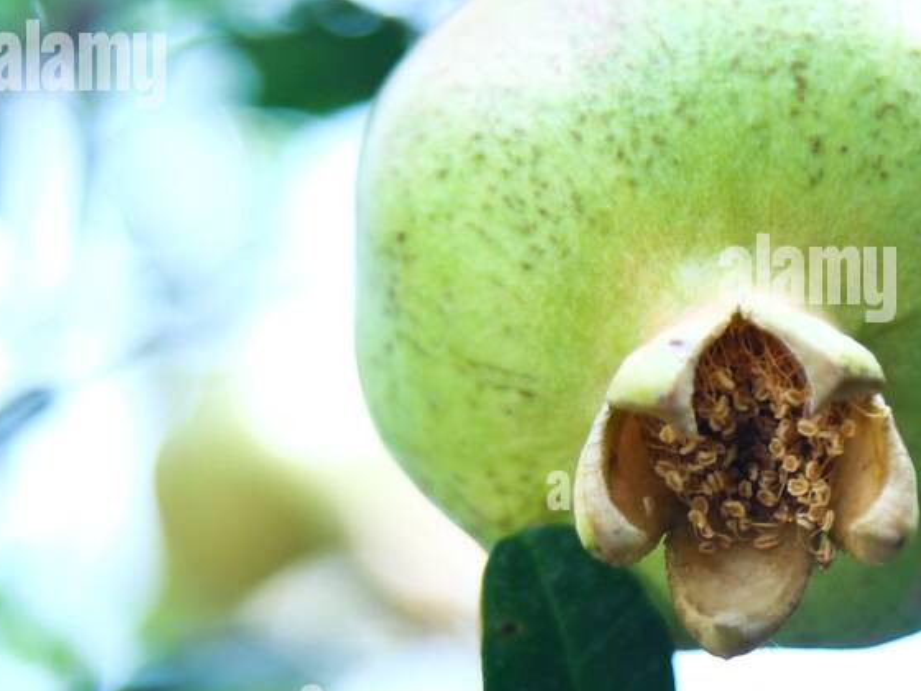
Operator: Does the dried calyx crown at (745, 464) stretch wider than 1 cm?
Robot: yes
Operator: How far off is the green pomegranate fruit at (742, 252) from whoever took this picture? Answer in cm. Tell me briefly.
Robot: 29.5 cm.
